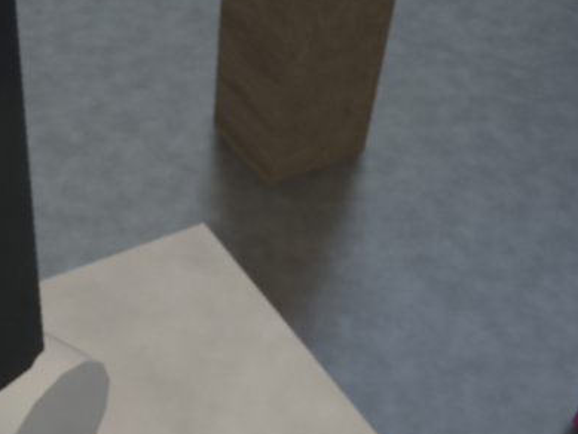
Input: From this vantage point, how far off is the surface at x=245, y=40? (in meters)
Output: 2.2
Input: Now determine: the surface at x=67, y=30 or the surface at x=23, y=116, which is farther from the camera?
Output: surface at x=67, y=30
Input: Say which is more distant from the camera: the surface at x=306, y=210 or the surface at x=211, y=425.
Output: surface at x=306, y=210
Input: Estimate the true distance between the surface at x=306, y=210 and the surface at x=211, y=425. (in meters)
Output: 1.6
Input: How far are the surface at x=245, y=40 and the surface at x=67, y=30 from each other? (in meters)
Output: 0.8
